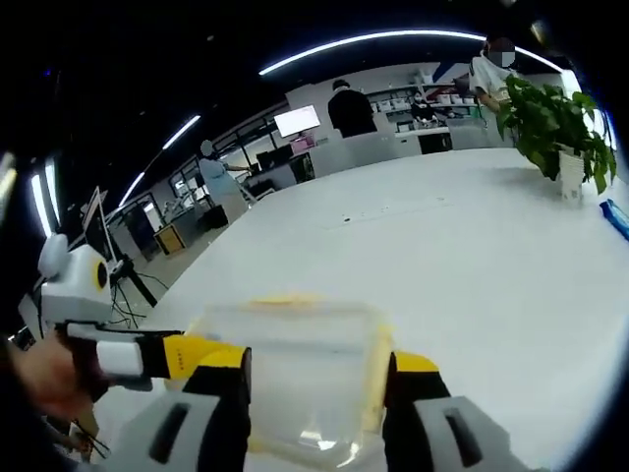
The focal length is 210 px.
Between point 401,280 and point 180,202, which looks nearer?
point 401,280

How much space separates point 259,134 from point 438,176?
526.2cm

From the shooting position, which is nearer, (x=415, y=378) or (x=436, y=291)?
(x=415, y=378)

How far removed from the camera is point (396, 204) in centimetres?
42.3

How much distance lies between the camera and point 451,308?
17.2 cm

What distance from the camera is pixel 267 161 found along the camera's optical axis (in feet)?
14.482

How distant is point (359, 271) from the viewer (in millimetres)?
279

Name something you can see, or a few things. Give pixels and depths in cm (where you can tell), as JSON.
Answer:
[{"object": "plant", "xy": [555, 128]}, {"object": "yellow latch", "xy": [376, 374]}, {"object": "monitor", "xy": [298, 120], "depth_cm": 250.3}]

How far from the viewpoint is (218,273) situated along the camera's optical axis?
17.35 inches

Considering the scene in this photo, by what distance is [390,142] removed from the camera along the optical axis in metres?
0.858

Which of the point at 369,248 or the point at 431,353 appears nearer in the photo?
the point at 431,353

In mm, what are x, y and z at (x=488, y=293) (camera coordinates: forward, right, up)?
(161, 185, -44)

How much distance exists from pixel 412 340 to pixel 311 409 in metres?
0.108

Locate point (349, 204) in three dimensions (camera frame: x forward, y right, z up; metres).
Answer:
(0.523, 0.087, 0.125)

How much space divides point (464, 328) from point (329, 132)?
16.057 feet

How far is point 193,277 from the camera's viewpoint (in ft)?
1.579

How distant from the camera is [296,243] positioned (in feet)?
1.394

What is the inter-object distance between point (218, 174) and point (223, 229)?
2.241 meters
